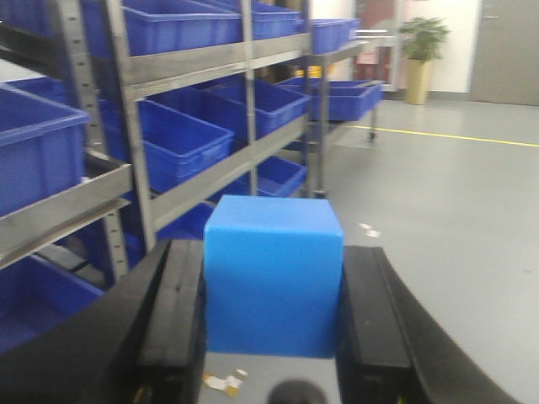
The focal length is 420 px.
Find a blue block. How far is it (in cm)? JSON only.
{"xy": [274, 252], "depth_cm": 10.0}
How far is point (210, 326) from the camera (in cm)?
10.7
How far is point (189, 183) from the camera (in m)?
1.363
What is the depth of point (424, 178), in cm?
277.0
